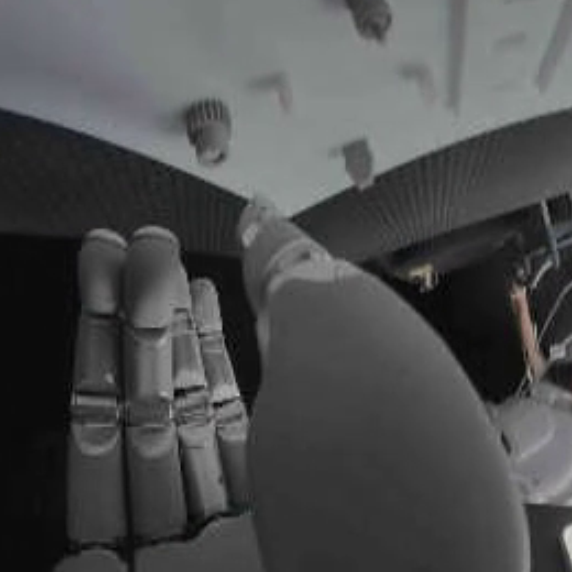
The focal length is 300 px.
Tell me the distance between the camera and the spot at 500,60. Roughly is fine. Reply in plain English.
Looking through the camera, the spot at 500,60 is about 5 inches away.
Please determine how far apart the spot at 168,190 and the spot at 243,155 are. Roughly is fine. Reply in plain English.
The real-world distance between the spot at 168,190 and the spot at 243,155 is approximately 2 inches.
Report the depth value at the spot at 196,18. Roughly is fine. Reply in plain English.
Measured from the camera, the spot at 196,18 is 4 inches away.
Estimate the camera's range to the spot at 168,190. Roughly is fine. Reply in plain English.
The spot at 168,190 appears at a camera distance of 8 inches.
